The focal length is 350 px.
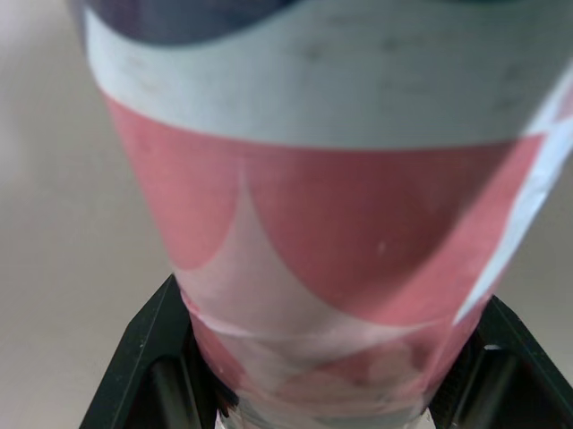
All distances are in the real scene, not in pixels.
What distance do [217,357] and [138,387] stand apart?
1.3cm

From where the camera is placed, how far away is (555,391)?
0.055 m

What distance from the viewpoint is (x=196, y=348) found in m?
0.064

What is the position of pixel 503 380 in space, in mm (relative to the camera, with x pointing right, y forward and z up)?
(38, 61, -29)

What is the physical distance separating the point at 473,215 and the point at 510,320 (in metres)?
0.032

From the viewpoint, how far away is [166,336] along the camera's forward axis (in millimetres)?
62

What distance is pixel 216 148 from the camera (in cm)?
4.5

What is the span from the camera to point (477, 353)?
0.199 feet

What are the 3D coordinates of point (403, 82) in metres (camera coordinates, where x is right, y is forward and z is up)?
(0.013, 0.039, 0.015)

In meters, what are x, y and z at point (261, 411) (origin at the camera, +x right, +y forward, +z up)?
(-0.005, 0.061, -0.035)

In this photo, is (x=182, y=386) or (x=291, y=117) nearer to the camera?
(x=291, y=117)

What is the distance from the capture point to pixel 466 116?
0.042m

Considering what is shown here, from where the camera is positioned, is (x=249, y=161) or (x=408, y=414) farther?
(x=408, y=414)

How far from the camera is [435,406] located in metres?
0.069

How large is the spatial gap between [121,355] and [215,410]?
2.3 centimetres

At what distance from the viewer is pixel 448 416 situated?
0.220 ft

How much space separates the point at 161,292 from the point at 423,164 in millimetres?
56

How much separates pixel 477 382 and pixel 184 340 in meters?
0.053

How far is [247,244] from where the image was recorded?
5.0cm

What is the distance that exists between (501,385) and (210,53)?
0.232 feet
